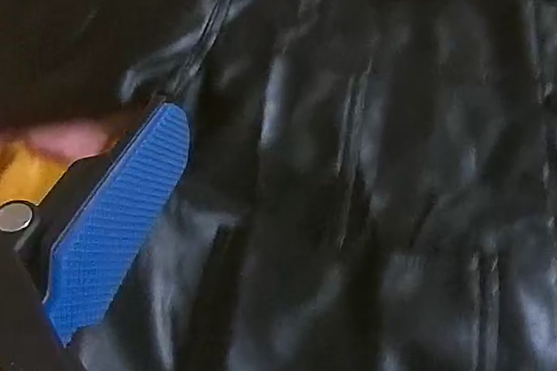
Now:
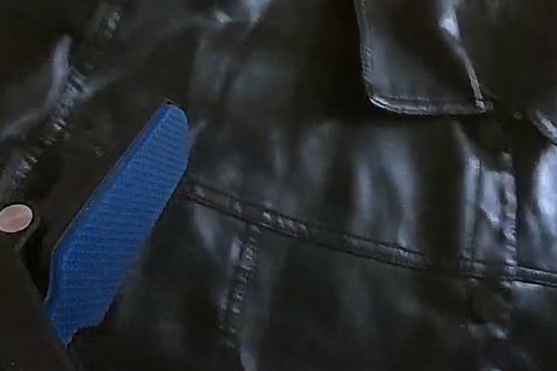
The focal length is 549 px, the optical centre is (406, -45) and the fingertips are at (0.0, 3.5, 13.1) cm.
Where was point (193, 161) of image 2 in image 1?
[310, 40]
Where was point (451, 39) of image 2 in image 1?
out of view
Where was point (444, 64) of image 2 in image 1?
out of view
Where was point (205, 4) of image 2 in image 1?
out of view
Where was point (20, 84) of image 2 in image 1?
[183, 18]
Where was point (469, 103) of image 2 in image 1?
out of view
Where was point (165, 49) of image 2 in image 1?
out of view
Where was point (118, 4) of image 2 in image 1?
out of view
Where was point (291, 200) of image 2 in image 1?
[387, 51]
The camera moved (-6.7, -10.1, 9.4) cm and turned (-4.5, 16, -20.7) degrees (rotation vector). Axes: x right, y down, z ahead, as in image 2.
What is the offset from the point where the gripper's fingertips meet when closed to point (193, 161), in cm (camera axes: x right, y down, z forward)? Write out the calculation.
Match in image 1: (310, 40)
Lens distortion: too large to triangulate
Estimated depth ≈ 21.0 cm
Right of the camera ≈ -9.1 cm
Down from the camera ≈ 8.8 cm
From the fingertips = (right, down, depth) - fingertips = (-9.1, 8.8, 21.0) - (0.0, 3.5, 13.1) = (-9.1, 5.3, 7.9) cm
If I closed now, would that point be between the fingertips? no
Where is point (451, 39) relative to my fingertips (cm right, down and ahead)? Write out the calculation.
Match in image 1: out of view, so can't triangulate
Estimated depth ≈ 31.0 cm
Right of the camera = (x - centre x) × depth / focal length = (451 - 406) × 31.0 / 549 = 2.5 cm
Down from the camera = (y - centre y) × depth / focal length = (39 - (-45)) × 31.0 / 549 = 4.7 cm
From the fingertips = (right, down, depth) - fingertips = (2.5, 4.7, 31.0) - (0.0, 3.5, 13.1) = (2.5, 1.2, 17.9) cm
If I closed now, would that point be between the fingertips? no
